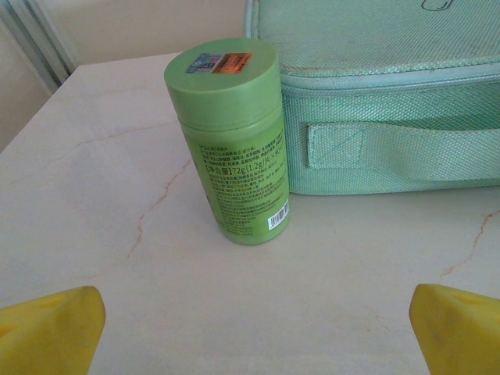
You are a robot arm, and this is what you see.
Along whichever side is longest, how long is the green bottle?
=> ~113 mm
What's the distance to the green bottle from the camera position?
=> ~134 mm
The green bottle — how wide is it in reality?
=> ~46 mm
Range to the mint-green zip case?
=> ~152 mm
